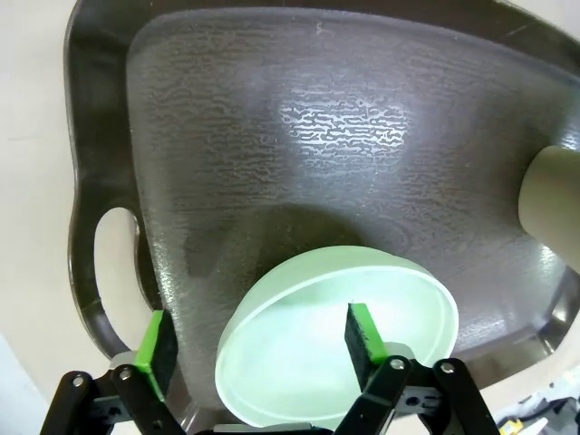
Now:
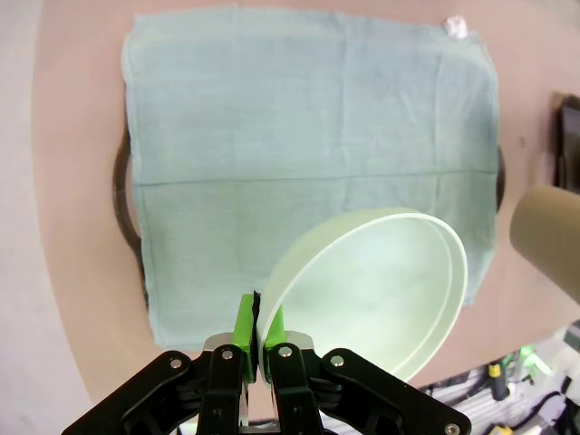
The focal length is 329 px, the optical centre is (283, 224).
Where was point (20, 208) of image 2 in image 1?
out of view
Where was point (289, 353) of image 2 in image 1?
on the gripper
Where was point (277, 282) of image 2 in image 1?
moved
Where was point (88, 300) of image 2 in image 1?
hidden
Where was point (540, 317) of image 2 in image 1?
out of view
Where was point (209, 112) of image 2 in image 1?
[259, 124]
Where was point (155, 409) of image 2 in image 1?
on the gripper
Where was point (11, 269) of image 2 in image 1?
out of view
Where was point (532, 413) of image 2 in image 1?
[544, 410]
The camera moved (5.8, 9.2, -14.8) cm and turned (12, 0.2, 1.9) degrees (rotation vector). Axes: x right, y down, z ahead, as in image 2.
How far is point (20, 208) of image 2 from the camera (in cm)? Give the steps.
In image 1: out of view, so can't triangulate
Depth by eye ≈ 28.1 cm
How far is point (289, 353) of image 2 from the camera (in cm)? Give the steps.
In image 1: it moves with the camera, so can't triangulate
Depth by eye ≈ 10.4 cm
